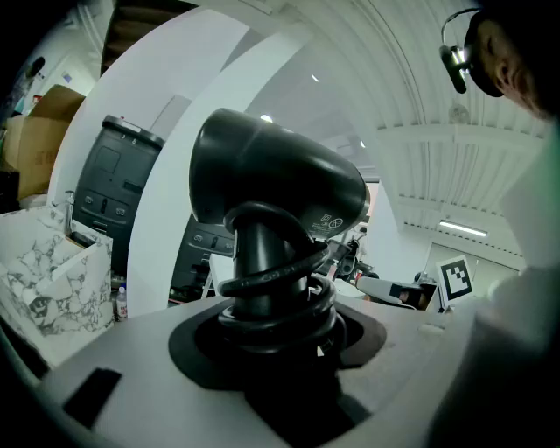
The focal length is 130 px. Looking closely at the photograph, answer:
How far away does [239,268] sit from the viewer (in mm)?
76

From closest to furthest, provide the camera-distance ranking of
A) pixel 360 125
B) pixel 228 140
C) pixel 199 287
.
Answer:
pixel 228 140 < pixel 199 287 < pixel 360 125

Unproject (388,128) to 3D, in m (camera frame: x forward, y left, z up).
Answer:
(1.234, -1.455, 1.306)

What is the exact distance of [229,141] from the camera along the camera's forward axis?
0.06 m

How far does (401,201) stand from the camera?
2580 mm

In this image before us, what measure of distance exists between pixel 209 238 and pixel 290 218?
35.88 inches

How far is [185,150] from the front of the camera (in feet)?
1.42

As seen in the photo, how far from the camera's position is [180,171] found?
444 mm

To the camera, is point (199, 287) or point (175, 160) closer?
point (175, 160)

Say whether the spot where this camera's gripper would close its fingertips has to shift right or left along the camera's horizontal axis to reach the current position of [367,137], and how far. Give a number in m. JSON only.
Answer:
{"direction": "right", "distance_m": 1.233}

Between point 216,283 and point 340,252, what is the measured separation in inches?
76.96

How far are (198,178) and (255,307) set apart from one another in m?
0.08

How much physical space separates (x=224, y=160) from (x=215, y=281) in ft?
2.04

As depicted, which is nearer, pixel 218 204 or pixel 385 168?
pixel 218 204

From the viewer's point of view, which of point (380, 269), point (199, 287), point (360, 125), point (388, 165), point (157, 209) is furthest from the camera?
point (380, 269)

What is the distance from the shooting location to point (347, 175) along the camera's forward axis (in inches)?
3.58

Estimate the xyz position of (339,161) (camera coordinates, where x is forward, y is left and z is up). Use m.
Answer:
(0.091, -0.045, 0.049)

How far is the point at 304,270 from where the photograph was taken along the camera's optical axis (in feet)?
0.23

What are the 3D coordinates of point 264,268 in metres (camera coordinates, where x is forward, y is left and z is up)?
(0.073, 0.009, -0.025)

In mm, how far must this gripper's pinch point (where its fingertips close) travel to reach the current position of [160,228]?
611

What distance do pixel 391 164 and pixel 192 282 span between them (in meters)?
3.13

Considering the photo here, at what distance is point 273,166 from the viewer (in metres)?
0.07

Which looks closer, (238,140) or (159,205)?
(238,140)

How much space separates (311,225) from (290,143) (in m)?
0.06

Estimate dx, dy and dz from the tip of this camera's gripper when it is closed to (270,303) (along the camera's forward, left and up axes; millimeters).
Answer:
(-44, 13, 10)

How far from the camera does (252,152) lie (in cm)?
6.8

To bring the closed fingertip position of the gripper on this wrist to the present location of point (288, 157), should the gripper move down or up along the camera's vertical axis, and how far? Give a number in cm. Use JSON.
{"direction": "up", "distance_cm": 9.5}
